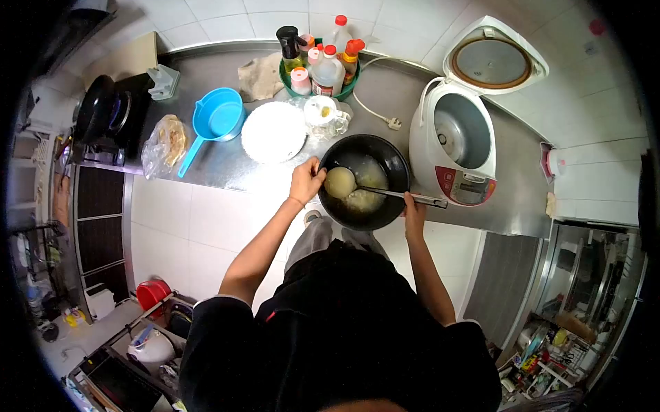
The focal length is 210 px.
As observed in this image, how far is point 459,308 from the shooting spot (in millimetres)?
1693

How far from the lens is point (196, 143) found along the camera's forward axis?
0.528 metres

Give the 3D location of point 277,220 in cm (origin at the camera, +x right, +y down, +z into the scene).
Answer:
(-10.1, 2.8, 40.0)

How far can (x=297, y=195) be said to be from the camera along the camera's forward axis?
0.436 metres

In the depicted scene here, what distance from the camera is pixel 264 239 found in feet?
1.267

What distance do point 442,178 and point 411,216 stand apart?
119 millimetres

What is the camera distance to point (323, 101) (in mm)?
496

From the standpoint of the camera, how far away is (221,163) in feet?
2.050

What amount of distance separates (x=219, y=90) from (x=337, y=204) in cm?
52.6

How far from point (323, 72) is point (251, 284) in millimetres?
512

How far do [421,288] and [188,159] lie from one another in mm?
724

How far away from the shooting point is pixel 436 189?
474 mm

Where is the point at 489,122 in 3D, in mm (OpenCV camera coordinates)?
(490, -255, 477)

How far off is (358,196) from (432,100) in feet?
1.155

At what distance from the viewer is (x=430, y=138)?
46.2 centimetres

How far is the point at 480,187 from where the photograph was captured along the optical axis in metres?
0.451

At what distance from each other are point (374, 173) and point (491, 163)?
37.1 centimetres

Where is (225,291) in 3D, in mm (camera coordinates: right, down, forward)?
(-196, 161, 341)
